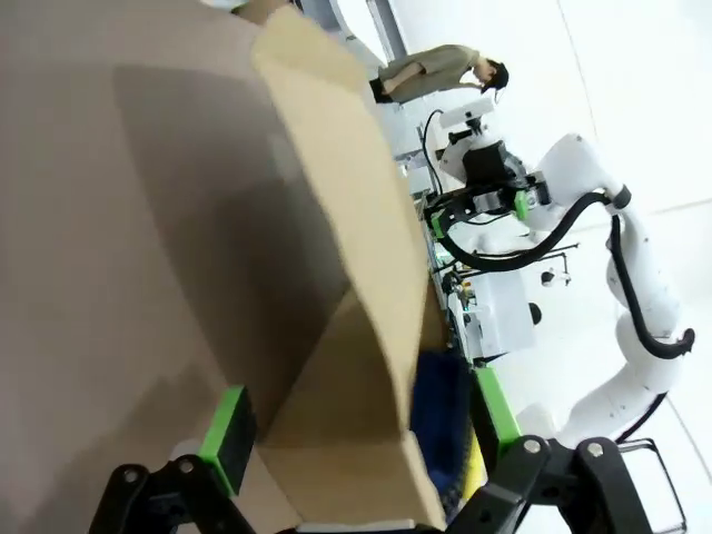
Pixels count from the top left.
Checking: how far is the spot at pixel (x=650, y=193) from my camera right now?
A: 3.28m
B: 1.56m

A

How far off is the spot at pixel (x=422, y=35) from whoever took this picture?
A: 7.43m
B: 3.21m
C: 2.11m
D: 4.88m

B

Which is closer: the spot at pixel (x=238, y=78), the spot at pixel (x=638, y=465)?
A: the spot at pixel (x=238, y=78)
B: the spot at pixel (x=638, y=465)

A

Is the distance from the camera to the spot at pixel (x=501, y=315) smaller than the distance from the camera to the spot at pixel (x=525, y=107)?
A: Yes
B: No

A

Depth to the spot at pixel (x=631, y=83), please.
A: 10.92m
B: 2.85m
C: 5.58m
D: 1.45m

B

